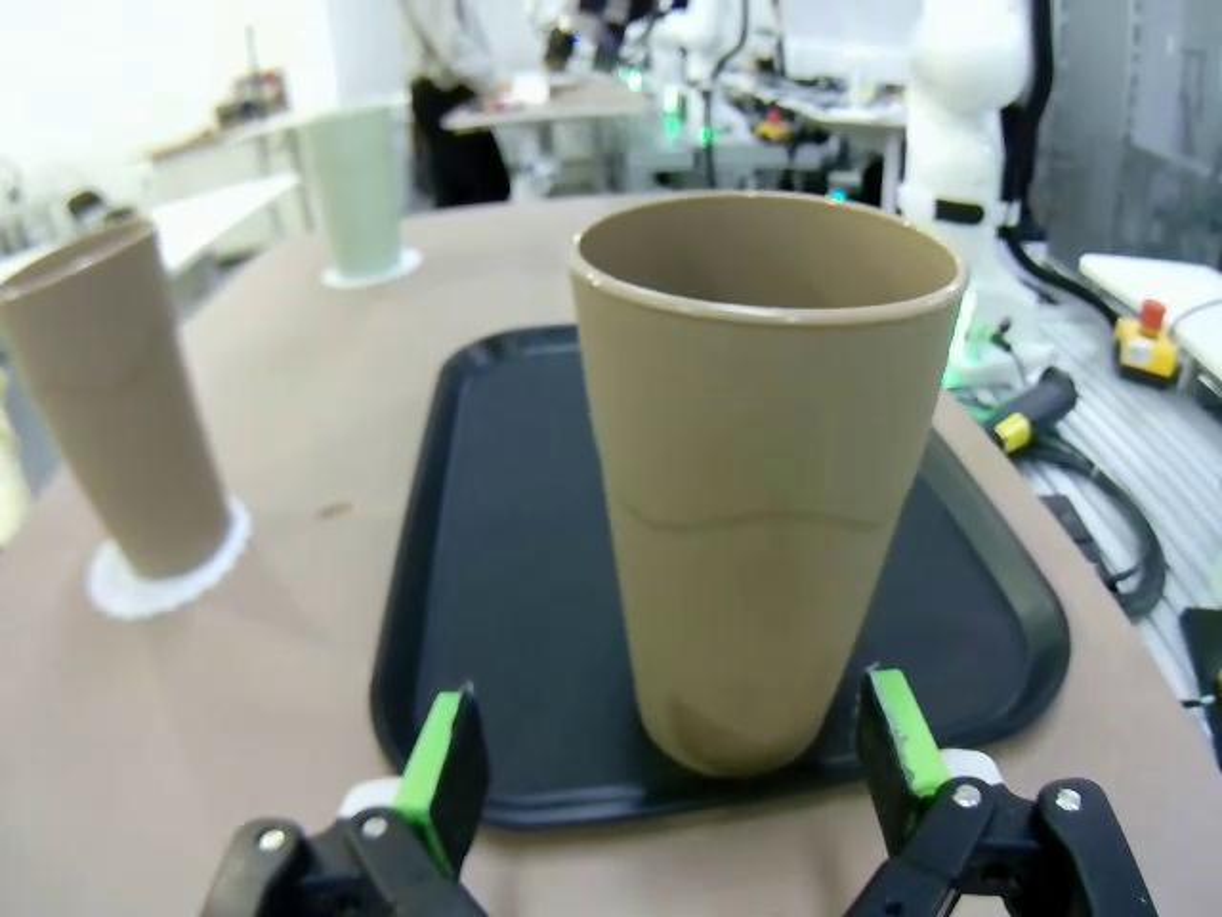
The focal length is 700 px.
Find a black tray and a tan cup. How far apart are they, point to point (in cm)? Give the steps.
Black tray: at (503, 602), depth ≈ 27.5 cm
Tan cup: at (766, 333), depth ≈ 10.6 cm
Gap across the image ≈ 10.1 cm
Depth gap = 27.5 − 10.6 = 16.9 cm
Straight-line distance = √(gap across the image² + depth gap²) = √(10.1² + 16.9²) = 19.7 cm
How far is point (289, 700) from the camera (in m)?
0.24
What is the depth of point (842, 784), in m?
0.20
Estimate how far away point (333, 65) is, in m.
2.90
